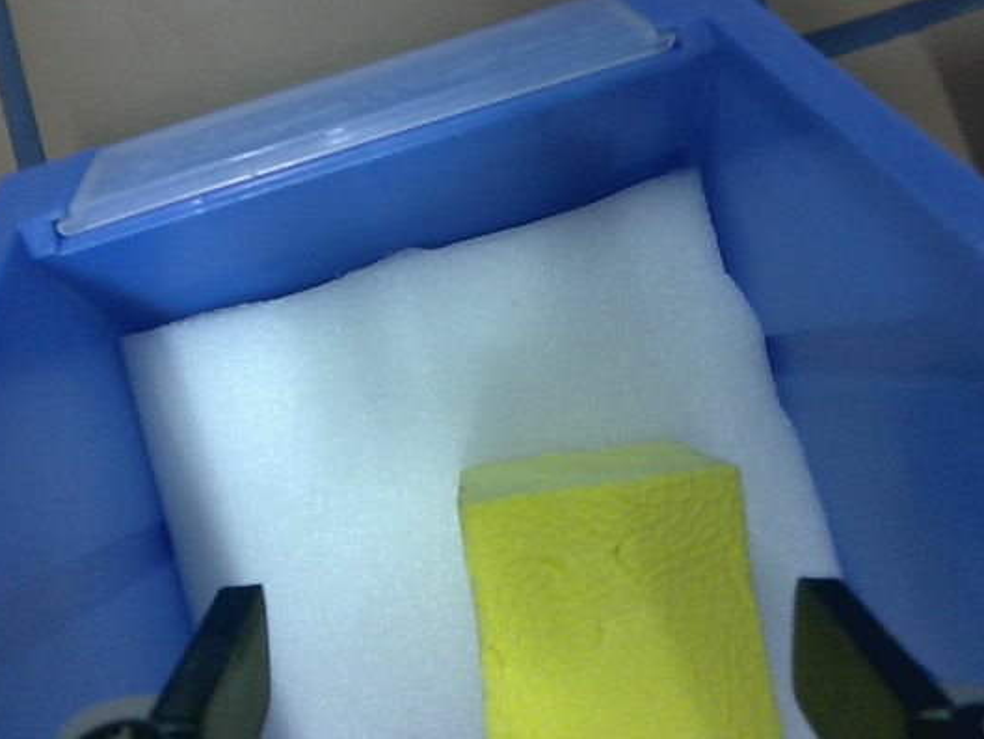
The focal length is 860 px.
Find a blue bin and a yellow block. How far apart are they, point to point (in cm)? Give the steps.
Blue bin: pixel (19, 594), depth ≈ 17.0 cm
Yellow block: pixel (620, 626), depth ≈ 17.4 cm
Offset across the image ≈ 12.0 cm
Depth offset = 17.4 - 17.0 = 0.4 cm
Straight-line distance = √(offset across the image² + depth offset²) = √(12.0² + 0.4²) = 12.0 cm
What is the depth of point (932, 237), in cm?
14.2
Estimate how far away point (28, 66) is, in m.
0.289
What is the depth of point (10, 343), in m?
0.193
